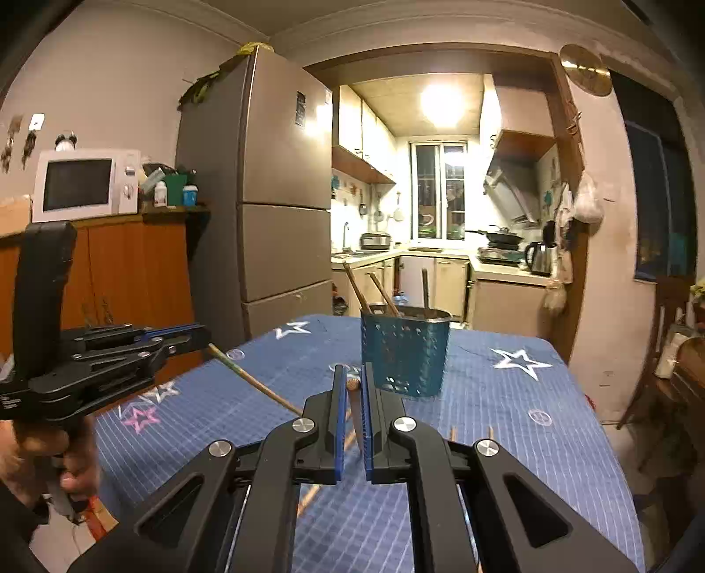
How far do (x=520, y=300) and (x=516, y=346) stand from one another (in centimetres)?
95.2

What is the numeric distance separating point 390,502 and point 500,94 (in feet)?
6.268

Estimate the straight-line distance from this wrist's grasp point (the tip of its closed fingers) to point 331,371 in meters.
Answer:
0.407

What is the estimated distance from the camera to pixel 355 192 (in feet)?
9.879

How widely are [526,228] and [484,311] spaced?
44.97 inches

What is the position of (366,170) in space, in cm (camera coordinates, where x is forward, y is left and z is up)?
(255.5, -14.8, 132.2)

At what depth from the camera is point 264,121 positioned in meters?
0.812

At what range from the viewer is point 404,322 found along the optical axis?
0.404 metres

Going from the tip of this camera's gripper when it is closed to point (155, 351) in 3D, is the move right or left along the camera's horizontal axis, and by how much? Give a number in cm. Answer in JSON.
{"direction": "left", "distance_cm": 12.7}

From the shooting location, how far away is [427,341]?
397 millimetres

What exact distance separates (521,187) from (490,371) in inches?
74.33

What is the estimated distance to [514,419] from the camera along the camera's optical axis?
33.4 centimetres

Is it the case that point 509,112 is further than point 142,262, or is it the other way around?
point 509,112

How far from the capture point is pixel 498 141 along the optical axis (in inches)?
53.87

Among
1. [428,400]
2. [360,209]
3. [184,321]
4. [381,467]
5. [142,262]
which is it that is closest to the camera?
[381,467]

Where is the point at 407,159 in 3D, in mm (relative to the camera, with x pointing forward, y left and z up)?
(3146, -720, 1817)

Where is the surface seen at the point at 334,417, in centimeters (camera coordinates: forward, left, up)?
(8.0, 0.5, -3.7)

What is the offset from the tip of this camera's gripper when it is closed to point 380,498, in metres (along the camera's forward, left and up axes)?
(0.102, -0.030, -0.173)

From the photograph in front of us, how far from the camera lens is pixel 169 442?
281mm

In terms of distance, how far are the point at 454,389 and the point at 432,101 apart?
8.693 ft

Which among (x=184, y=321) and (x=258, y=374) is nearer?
(x=258, y=374)

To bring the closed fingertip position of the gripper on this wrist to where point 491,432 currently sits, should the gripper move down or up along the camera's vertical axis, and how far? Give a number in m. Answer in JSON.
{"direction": "down", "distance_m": 0.152}

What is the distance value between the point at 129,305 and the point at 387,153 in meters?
2.976

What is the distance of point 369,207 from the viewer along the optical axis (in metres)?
3.349

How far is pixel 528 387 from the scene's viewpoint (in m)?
0.412

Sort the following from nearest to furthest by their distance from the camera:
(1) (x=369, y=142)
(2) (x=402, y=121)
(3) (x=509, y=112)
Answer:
(3) (x=509, y=112) < (1) (x=369, y=142) < (2) (x=402, y=121)
